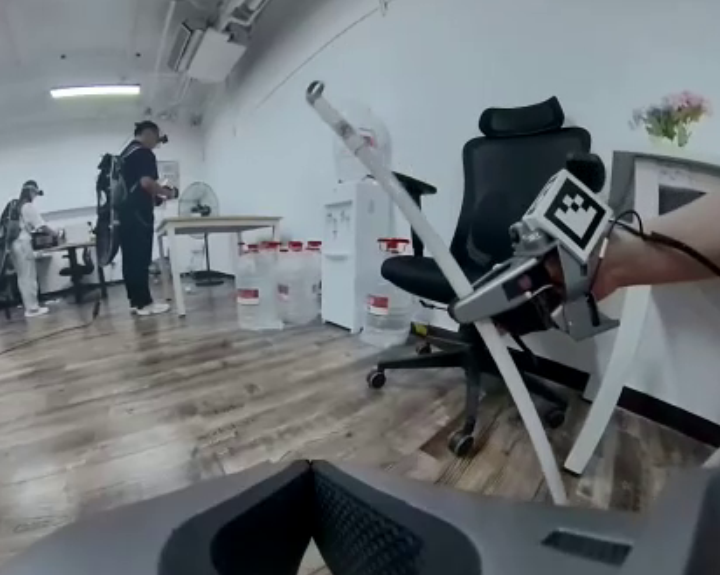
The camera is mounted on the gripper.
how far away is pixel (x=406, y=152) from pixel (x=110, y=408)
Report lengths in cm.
About 186.2 centimeters
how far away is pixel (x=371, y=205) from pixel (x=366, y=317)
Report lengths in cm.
About 63.0 centimeters
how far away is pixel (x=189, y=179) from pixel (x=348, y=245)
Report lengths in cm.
About 493.4 centimeters
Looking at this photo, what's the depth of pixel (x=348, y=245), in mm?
About 1498 millimeters
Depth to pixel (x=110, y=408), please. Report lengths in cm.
About 59.7 centimeters
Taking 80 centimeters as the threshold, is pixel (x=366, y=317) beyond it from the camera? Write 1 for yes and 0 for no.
1
